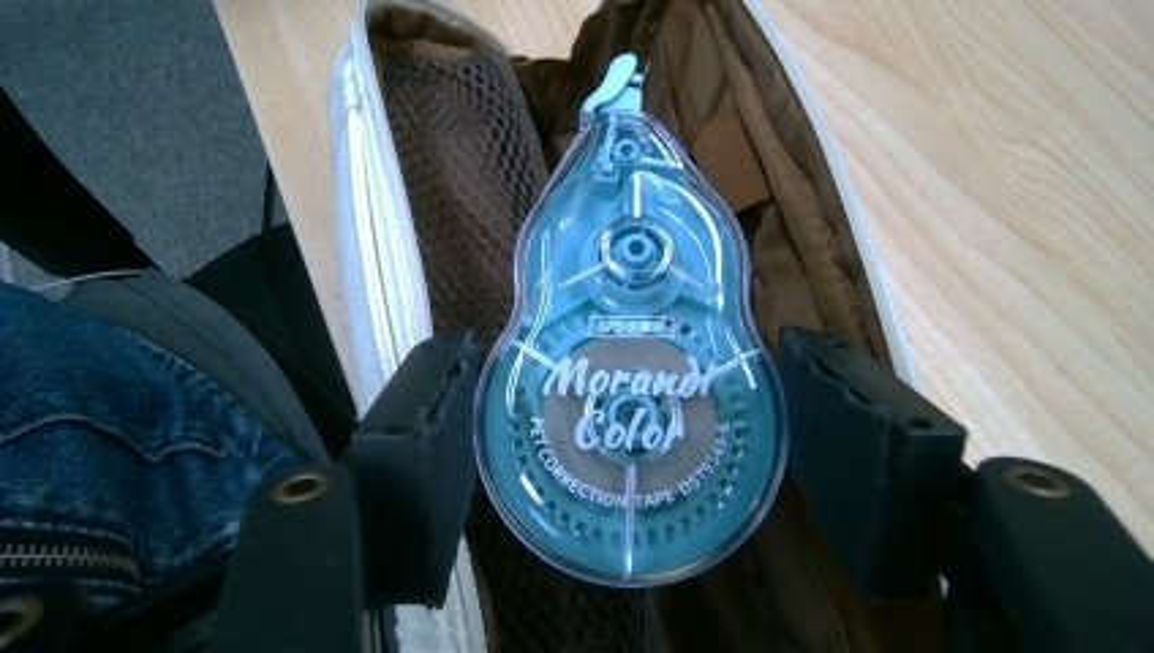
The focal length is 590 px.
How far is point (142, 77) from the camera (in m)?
1.034
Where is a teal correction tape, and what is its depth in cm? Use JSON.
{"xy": [627, 395], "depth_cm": 8.0}
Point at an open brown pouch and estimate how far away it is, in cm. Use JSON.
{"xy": [466, 178], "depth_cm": 15.5}
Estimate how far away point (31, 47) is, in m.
1.058
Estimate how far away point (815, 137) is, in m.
0.114
